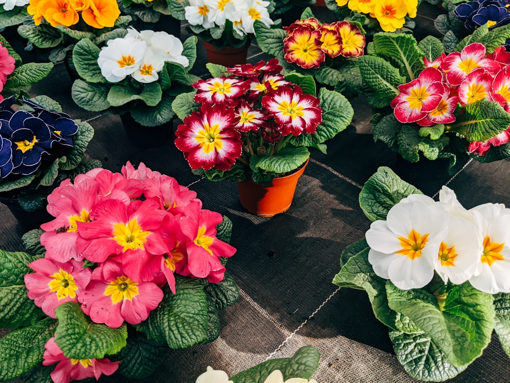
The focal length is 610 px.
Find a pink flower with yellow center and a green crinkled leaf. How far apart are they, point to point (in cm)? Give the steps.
Pink flower with yellow center: at (125, 236), depth ≈ 47.5 cm
Green crinkled leaf: at (449, 320), depth ≈ 48.7 cm
Offset across the image ≈ 26.5 cm
Depth offset = 48.7 − 47.5 = 1.2 cm
Straight-line distance = √(offset across the image² + depth offset²) = √(26.5² + 1.2²) = 26.5 cm
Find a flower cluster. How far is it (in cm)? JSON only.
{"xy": [245, 117], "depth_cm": 59.7}
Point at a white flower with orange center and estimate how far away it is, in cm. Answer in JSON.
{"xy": [407, 241], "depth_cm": 50.0}
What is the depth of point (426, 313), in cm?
47.0
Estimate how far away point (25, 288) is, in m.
0.496
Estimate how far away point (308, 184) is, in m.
0.749
